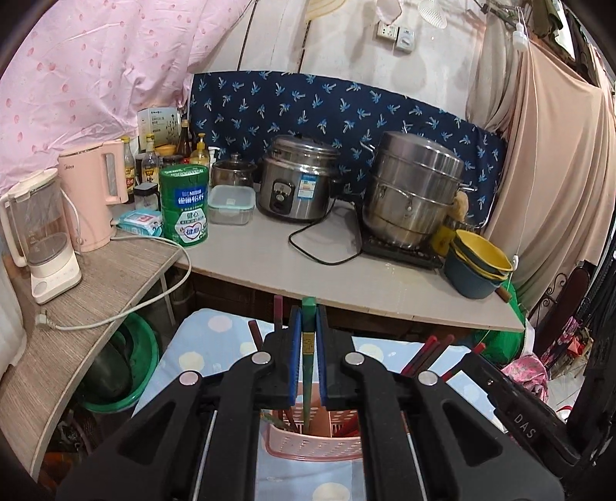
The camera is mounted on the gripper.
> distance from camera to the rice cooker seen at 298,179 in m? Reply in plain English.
Approximately 0.67 m.
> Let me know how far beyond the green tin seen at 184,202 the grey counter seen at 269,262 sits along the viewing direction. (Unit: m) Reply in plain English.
By about 0.09 m.
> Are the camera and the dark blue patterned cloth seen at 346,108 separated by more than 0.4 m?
yes
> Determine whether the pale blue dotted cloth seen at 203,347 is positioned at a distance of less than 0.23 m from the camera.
no
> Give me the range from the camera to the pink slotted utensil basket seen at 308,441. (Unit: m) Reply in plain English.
Looks like 0.18 m.
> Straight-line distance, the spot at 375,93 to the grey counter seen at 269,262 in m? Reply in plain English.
It's about 0.75 m.
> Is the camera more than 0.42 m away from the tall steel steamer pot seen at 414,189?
yes
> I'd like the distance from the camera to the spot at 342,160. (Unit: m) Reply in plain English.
0.92 m or so.
